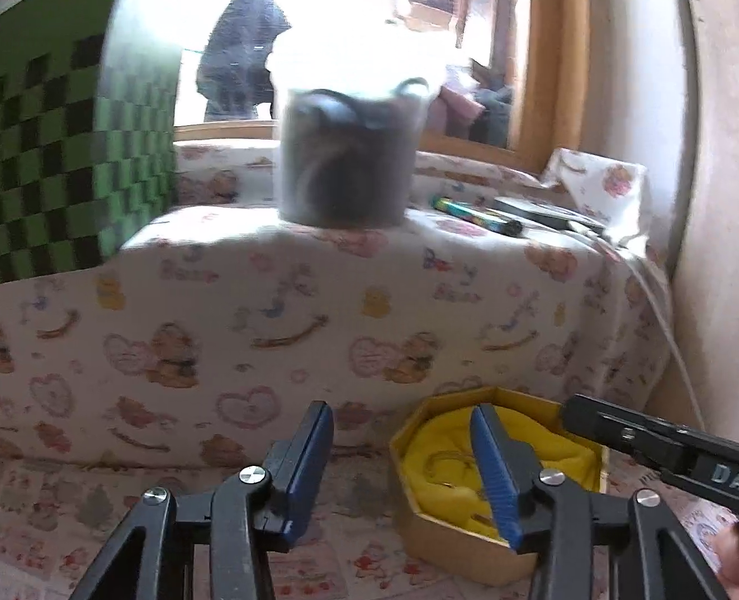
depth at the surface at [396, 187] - 0.172 meters
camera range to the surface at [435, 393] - 0.206 meters
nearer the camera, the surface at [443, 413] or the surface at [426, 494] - the surface at [426, 494]
